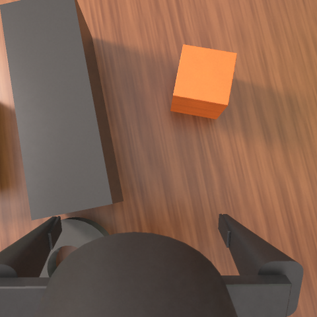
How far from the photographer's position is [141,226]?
234 millimetres

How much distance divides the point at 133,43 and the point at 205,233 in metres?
0.18

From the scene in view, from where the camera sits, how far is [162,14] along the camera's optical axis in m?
0.26

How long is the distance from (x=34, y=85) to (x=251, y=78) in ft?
0.58

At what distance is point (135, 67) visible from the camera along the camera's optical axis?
251 mm

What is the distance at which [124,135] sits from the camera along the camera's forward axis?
0.24 meters

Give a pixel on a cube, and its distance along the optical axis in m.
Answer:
(203,81), 0.208 m

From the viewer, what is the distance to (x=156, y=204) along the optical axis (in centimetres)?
23.6

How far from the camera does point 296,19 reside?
0.844ft

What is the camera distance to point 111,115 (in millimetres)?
245

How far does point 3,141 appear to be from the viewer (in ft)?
0.79

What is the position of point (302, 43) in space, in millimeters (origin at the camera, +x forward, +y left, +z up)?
(254, -124, 100)

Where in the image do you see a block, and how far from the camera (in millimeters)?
(58, 108), 182 millimeters

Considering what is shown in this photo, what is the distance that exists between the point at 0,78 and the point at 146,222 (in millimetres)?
184

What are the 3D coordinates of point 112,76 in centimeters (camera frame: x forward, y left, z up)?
(25.0, 4.2, 7.3)
